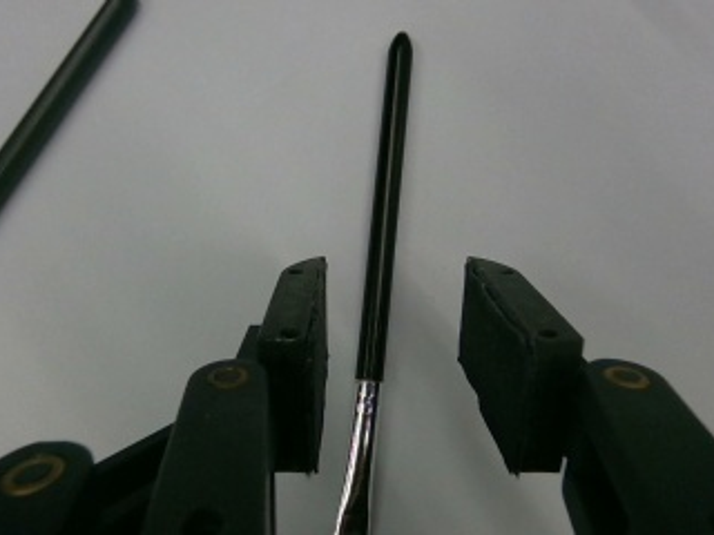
How far do you reckon pixel 679,284 is from pixel 692,132 in m? Format: JSON
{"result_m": 0.047}
distance from camera to pixel 500,335 in m? Format: JSON
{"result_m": 0.080}
Pixel 159,382 is how far from pixel 500,335 in m? Format: JSON
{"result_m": 0.094}
